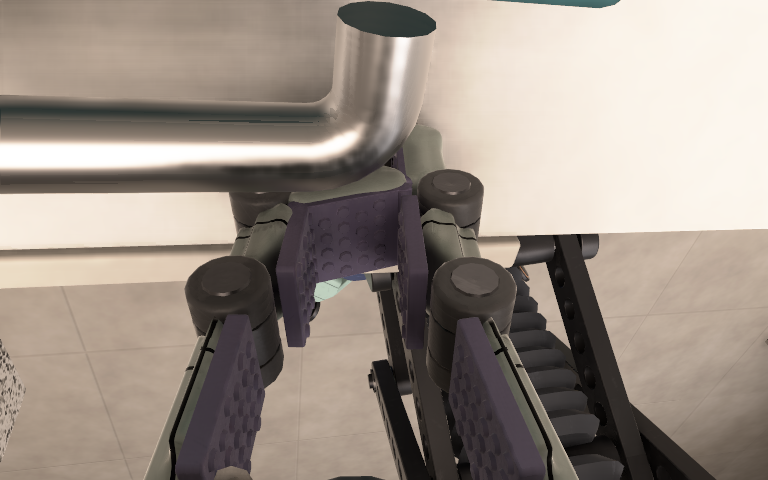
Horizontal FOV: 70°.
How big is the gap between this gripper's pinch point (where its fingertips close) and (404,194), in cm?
1.9

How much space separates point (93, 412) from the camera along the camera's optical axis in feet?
5.142

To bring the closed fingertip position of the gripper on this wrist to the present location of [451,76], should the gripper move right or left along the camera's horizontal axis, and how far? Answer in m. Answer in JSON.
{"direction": "right", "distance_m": 0.020}

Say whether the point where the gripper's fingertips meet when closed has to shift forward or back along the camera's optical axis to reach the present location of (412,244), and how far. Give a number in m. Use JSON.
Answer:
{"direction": "back", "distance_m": 0.034}

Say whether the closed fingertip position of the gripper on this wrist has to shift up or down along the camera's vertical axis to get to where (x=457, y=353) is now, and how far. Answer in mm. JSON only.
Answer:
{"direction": "down", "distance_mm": 30}

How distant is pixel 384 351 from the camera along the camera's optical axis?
1.631 metres

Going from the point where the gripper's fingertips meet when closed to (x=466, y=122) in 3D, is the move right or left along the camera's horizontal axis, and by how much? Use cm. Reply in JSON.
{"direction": "right", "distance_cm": 2.5}

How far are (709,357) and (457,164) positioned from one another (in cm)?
225.3

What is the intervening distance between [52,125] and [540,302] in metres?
1.626

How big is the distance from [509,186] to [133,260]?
0.114 metres

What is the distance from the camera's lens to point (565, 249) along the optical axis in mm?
596

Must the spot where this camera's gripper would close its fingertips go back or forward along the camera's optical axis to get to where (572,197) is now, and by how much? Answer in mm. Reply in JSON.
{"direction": "forward", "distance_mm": 37}

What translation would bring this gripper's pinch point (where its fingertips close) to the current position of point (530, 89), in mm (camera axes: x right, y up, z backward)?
(42, 29, -8)

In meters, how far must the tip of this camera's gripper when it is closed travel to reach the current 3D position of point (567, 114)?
0.062

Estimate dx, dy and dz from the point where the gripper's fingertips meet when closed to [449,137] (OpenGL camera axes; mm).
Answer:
(21, 17, -13)

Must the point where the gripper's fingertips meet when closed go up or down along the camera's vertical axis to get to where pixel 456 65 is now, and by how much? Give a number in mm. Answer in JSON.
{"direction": "up", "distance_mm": 33}

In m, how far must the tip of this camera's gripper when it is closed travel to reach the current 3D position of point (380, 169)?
0.014

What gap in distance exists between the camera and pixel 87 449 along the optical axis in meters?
1.681

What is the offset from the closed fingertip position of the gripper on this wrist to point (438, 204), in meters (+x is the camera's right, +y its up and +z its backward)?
(0.014, -0.004, 0.023)

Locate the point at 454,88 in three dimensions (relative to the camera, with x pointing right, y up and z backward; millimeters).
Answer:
(18, 40, -143)
